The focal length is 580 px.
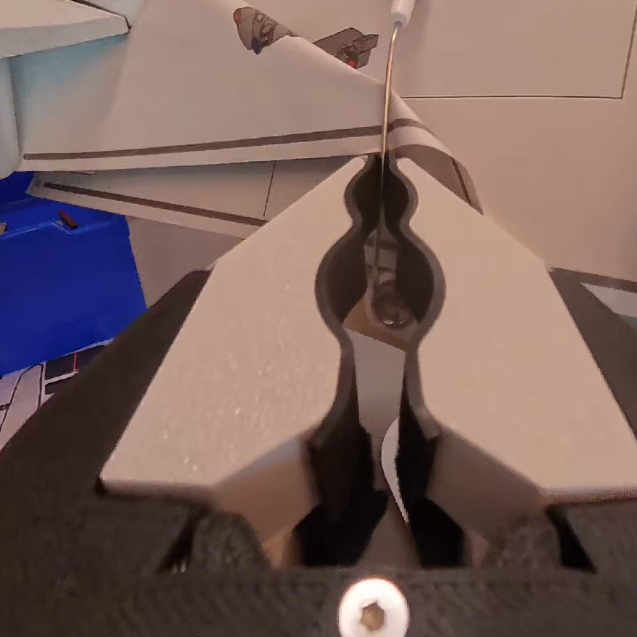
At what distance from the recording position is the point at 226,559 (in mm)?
63

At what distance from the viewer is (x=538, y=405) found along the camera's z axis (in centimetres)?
7.3

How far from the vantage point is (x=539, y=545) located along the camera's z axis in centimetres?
6.1

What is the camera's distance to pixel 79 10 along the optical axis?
18.2cm

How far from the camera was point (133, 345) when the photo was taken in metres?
0.086

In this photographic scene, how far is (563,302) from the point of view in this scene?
0.086 m

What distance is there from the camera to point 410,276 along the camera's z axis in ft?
0.345

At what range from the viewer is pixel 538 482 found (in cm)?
6.6
